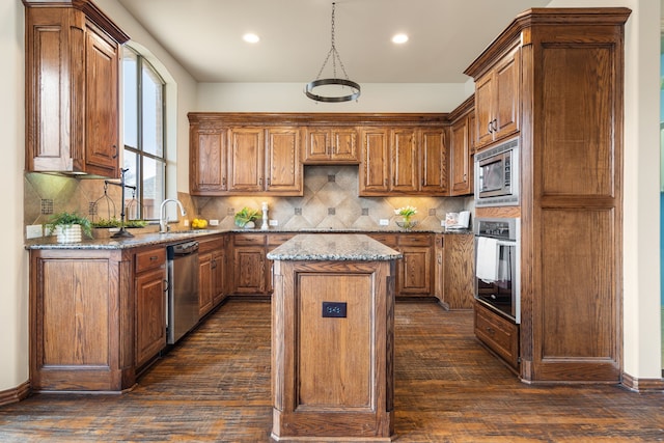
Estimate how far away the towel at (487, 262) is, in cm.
310.2
